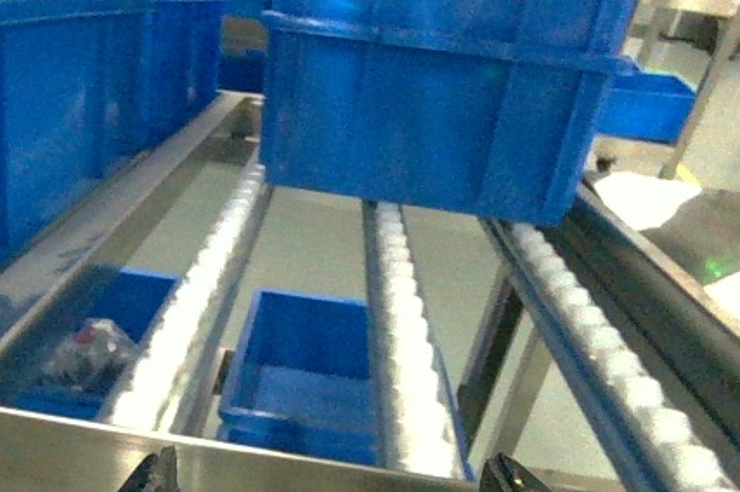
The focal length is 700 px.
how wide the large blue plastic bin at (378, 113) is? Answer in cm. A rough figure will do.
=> 16 centimeters
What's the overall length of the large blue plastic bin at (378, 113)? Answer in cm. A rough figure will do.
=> 32 centimeters
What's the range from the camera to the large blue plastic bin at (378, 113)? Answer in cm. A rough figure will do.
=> 69 centimeters
